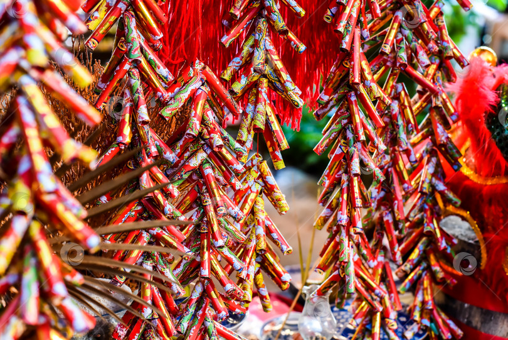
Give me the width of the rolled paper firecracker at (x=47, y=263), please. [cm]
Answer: Somewhere near 1.9 centimeters.
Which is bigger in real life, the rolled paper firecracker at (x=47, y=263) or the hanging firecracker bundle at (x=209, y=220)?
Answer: I think the hanging firecracker bundle.
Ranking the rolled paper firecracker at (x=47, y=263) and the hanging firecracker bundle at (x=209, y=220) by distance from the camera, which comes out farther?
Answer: The hanging firecracker bundle, it's more distant.
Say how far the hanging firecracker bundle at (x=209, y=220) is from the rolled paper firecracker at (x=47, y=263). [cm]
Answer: 36.9 centimeters or so.
